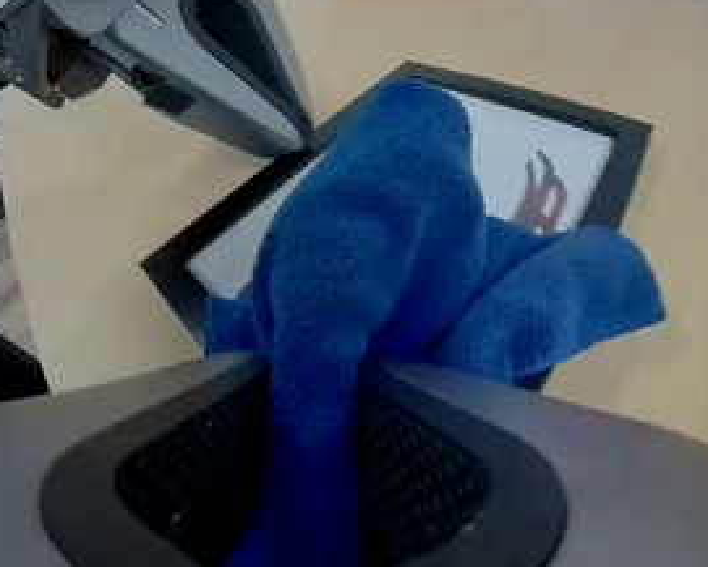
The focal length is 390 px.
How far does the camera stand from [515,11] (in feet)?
0.914

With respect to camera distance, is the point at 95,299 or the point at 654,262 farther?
the point at 95,299

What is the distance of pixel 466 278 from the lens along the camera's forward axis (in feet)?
0.376

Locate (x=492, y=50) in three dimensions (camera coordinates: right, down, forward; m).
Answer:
(0.105, -0.161, 0.245)

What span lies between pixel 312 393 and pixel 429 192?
6.1cm

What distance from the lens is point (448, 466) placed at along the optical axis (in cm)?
7.6

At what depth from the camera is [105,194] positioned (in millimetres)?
218

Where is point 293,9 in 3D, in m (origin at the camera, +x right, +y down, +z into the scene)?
(-0.065, -0.303, 0.365)

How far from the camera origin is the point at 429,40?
0.268 m

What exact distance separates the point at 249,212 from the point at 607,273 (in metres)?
0.147

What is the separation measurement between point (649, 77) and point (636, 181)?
0.121m

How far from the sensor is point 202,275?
0.539 ft

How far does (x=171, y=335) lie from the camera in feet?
0.512

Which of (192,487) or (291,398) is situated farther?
(291,398)

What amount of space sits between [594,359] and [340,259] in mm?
91

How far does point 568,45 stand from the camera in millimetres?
236

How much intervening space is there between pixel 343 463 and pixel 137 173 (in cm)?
21.5

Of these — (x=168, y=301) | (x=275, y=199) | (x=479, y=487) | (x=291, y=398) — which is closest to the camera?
(x=479, y=487)

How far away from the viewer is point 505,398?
0.085 metres

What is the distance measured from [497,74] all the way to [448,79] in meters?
0.044

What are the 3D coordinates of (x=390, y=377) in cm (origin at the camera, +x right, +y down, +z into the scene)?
(0.9, 2.2, 9.6)

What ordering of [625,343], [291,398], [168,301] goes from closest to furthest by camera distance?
[291,398] → [625,343] → [168,301]

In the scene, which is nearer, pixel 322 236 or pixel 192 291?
pixel 322 236
